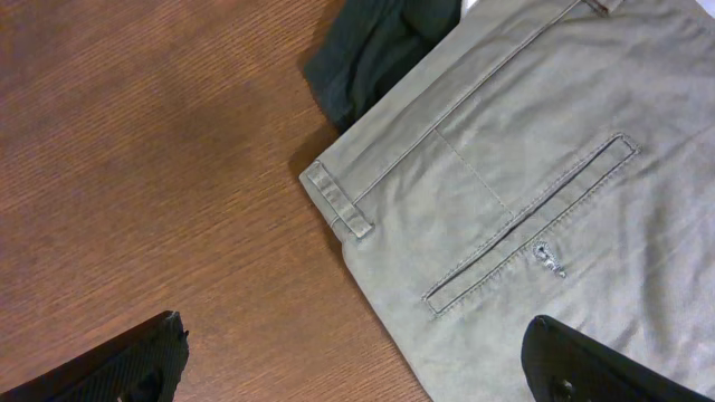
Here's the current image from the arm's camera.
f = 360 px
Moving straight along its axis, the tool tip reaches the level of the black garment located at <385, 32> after 17.4 cm.
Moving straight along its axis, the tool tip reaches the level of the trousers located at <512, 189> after 11.6 cm.
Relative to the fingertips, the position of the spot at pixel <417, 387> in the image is lower.
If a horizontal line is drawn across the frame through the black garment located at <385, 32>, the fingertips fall below it.
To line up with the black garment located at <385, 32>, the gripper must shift right.
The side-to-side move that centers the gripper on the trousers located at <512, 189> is 8.8 cm right.
